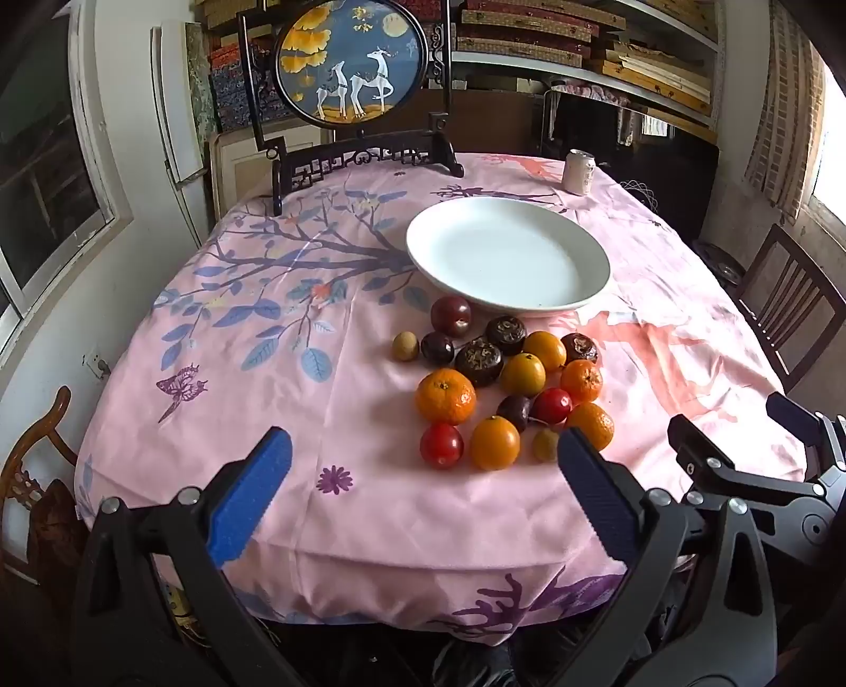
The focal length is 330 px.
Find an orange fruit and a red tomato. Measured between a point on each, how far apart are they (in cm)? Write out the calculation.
Orange fruit: at (444, 397), depth ~ 22.8 cm
Red tomato: at (442, 444), depth ~ 21.0 cm
Gap across the image ~ 3.0 cm
Depth gap = 22.8 - 21.0 = 1.8 cm
Distance = sqrt(gap across the image**2 + depth gap**2) = sqrt(3.0**2 + 1.8**2) = 3.5 cm
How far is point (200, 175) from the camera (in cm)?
113.7
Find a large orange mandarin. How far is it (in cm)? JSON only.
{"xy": [580, 378], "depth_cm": 24.1}
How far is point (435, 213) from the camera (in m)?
0.427
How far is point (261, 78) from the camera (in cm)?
41.5
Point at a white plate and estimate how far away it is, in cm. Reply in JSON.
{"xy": [512, 256], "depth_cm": 39.4}
